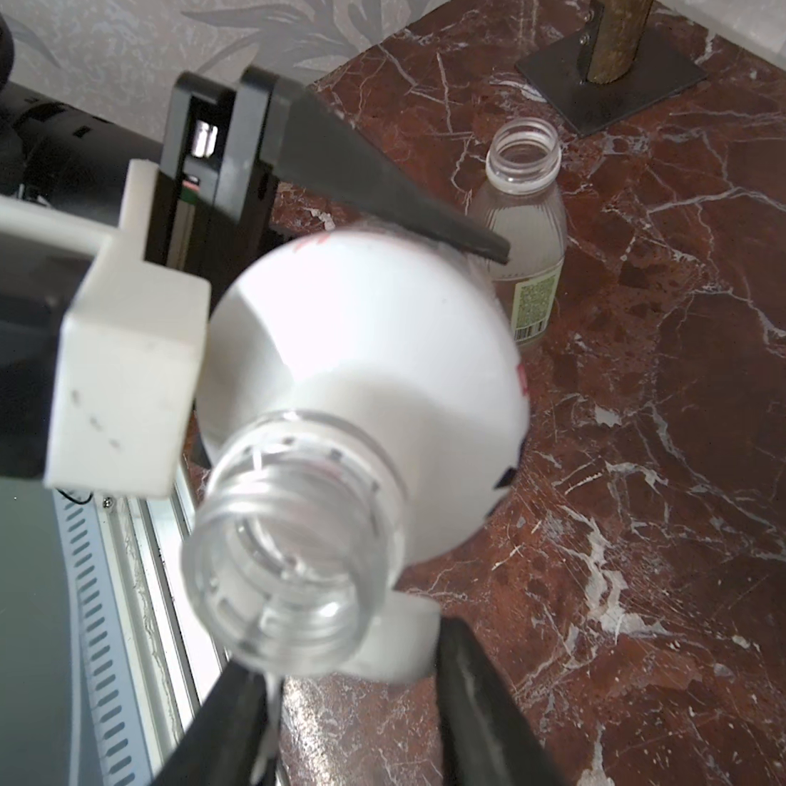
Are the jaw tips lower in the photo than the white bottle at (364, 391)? yes
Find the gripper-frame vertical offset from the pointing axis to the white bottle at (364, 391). up by 5 cm
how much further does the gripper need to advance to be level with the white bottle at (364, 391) about 1 cm
